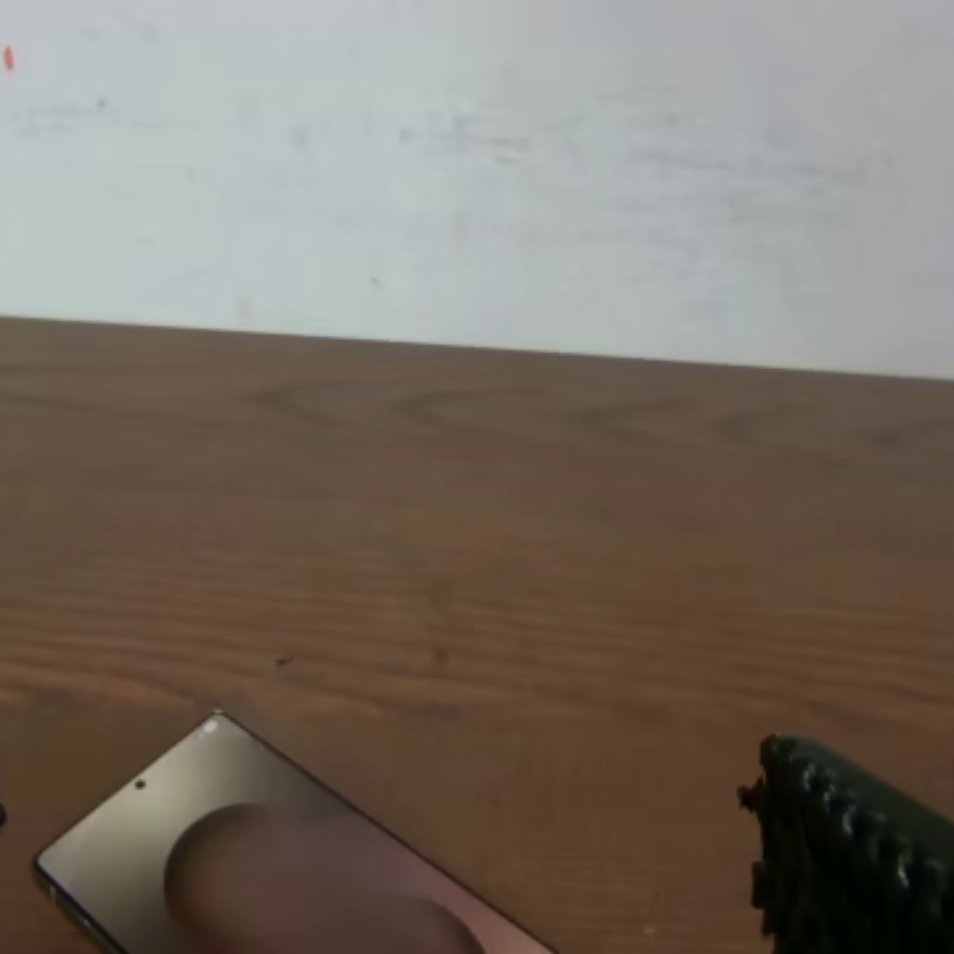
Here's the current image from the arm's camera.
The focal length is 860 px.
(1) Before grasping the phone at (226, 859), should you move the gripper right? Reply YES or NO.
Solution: NO
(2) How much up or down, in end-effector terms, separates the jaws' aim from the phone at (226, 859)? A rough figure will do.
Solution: 6 in down
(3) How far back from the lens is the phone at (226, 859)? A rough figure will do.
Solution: 10 in
